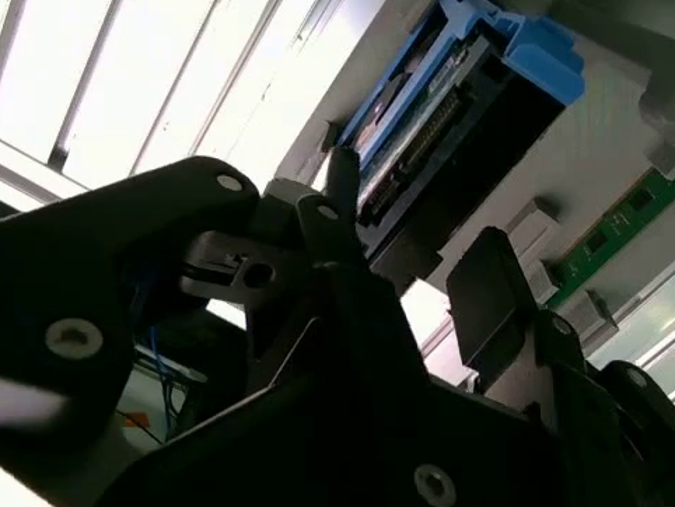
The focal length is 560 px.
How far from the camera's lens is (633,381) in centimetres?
11.4

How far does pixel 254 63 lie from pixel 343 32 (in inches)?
1.82

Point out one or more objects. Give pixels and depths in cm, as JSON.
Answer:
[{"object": "disk", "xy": [436, 107], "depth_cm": 12.6}]

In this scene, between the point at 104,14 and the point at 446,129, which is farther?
the point at 104,14

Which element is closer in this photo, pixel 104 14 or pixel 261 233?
pixel 261 233

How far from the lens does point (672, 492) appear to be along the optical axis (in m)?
0.096

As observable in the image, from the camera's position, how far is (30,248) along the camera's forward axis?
0.077 meters

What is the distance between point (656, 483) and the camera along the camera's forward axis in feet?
0.324

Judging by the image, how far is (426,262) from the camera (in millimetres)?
139

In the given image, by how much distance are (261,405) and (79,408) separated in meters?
0.022

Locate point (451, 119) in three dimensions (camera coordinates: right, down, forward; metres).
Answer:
(0.025, -0.029, 0.120)

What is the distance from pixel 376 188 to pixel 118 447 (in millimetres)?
86

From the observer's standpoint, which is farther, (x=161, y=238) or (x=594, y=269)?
(x=594, y=269)

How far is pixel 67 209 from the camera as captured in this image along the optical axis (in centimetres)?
8.7

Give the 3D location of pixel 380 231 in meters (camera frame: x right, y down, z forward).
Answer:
(0.011, -0.005, 0.136)

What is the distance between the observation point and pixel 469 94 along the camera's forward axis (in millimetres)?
118

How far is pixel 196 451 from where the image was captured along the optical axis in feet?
0.214

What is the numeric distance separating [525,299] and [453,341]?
0.741ft
